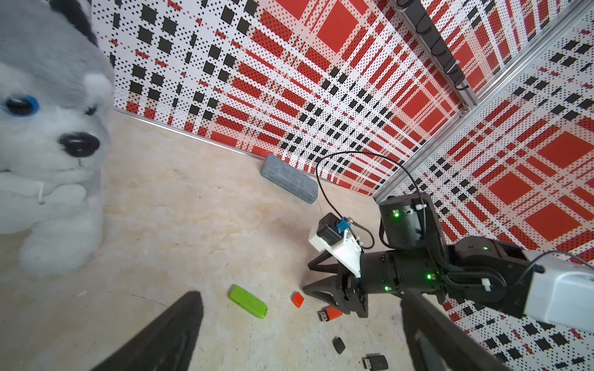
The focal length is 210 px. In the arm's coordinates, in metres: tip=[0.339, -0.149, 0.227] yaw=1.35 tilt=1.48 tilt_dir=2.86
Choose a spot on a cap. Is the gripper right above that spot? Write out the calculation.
Cap: pixel (298, 299)
Where the gripper would land: below the image
Error right in the image ≈ 0.131 m
Error up in the image ≈ 0.139 m
Image right, in the arm's axes = (cos(yaw), sin(yaw)) = (cos(1.35), sin(1.35)) = (0.219, 0.976)
Image up, in the arm's axes = (-sin(yaw), cos(yaw)) = (-0.976, 0.219)
Move = error right * image right + error up * image up = 0.131 * (0.219, 0.976) + 0.139 * (-0.976, 0.219) = (-0.107, 0.158) m
Goal = tip + move = (0.339, -0.149) + (-0.107, 0.158) = (0.232, 0.009) m
Length of the move = sqrt((-0.107)^2 + 0.158^2) = 0.191 m
Lined up (within 0.02 m)? 0.191 >= 0.02, so no
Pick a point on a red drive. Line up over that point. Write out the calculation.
Red drive: pixel (331, 313)
Where the gripper would land: below the image
Error right in the image ≈ 0.199 m
Error up in the image ≈ 0.136 m
Image right, in the arm's axes = (cos(yaw), sin(yaw)) = (cos(1.35), sin(1.35)) = (0.219, 0.976)
Image up, in the arm's axes = (-sin(yaw), cos(yaw)) = (-0.976, 0.219)
Move = error right * image right + error up * image up = 0.199 * (0.219, 0.976) + 0.136 * (-0.976, 0.219) = (-0.089, 0.224) m
Goal = tip + move = (0.339, -0.149) + (-0.089, 0.224) = (0.250, 0.075) m
Length of the move = sqrt((-0.089)^2 + 0.224^2) = 0.241 m
Lined up before the move (within 0.02 m)? 0.241 >= 0.02, so no
